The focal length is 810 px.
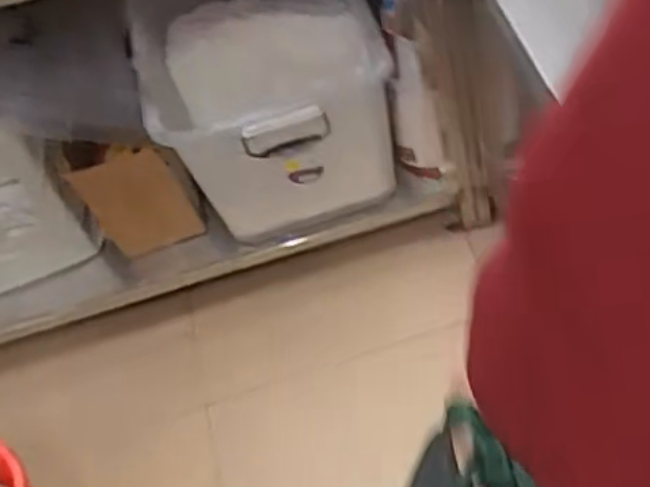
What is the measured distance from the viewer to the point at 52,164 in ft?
5.227

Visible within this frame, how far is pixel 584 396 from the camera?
511mm

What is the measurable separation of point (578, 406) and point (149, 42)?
4.903 feet

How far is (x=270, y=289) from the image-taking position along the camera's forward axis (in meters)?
1.696

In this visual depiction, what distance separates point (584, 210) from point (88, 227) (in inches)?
54.81

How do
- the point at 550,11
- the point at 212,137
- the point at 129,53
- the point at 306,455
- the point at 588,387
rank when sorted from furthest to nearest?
the point at 129,53 → the point at 306,455 → the point at 212,137 → the point at 550,11 → the point at 588,387

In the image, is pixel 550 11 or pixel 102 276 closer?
pixel 550 11

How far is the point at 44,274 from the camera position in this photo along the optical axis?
1.740m

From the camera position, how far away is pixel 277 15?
5.549 feet

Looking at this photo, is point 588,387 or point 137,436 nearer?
point 588,387

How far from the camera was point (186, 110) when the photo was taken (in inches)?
74.54

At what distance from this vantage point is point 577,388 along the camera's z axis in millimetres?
510

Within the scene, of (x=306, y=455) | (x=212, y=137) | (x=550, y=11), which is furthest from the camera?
(x=306, y=455)

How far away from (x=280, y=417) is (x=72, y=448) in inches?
16.49

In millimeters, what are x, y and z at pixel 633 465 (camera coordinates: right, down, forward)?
(206, 150, 515)

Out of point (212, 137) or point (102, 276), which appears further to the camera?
point (102, 276)

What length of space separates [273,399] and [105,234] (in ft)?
1.503

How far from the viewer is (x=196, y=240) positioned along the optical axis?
67.24 inches

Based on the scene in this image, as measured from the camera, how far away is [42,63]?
1810 millimetres

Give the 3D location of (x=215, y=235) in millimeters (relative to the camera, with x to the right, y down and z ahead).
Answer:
(-204, -15, 1710)

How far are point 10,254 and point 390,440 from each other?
2.609 feet

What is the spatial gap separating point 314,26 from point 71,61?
0.511m

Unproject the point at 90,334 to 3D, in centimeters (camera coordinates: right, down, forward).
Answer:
(-45.1, 18.4, 178.3)
